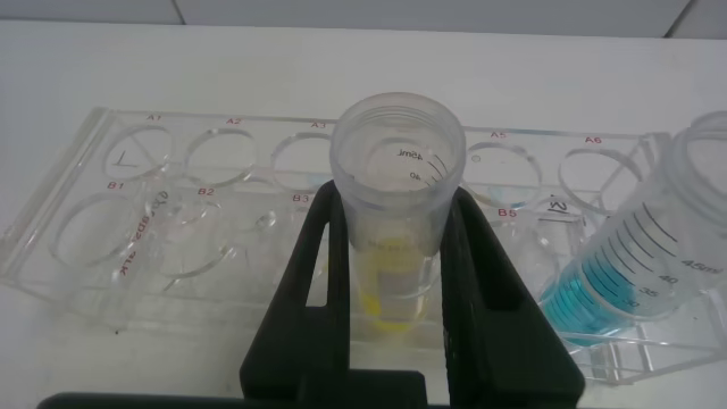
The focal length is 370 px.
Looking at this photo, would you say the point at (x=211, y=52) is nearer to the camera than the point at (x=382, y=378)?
Nope
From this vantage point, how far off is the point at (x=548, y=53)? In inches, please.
11.3 in
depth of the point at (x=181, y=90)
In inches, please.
11.3 in
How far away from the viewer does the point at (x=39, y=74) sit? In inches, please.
12.0 in
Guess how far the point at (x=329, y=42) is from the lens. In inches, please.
12.2 in
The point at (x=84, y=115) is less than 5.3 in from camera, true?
Nope
